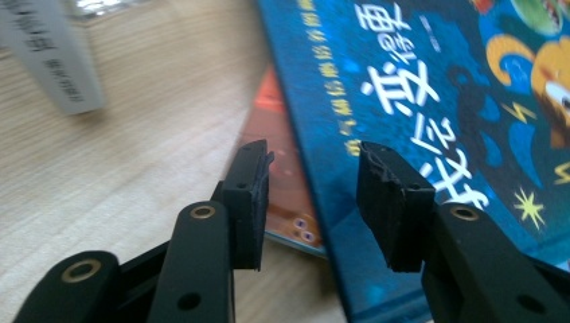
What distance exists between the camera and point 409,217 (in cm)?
7.4

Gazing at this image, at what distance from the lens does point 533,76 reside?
18.7 cm

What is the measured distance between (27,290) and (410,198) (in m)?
0.126

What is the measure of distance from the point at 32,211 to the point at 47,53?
59mm

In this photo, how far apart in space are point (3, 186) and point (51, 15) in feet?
0.231

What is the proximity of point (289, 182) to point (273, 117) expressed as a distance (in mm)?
28

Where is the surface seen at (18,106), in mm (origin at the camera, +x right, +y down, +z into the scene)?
(-108, -22, 117)

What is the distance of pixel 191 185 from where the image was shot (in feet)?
0.409

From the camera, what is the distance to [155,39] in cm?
14.3

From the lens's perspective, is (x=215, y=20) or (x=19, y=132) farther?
(x=215, y=20)

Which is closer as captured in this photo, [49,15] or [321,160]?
[49,15]

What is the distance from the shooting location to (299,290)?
122mm

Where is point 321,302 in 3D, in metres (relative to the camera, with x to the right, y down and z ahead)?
(0.016, 0.059, 0.123)

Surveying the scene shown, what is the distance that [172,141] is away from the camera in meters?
0.129

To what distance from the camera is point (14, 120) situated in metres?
0.115

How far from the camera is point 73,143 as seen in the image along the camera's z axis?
11.8 centimetres

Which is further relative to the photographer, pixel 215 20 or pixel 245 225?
pixel 215 20

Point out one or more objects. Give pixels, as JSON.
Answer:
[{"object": "blue book", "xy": [430, 101]}]
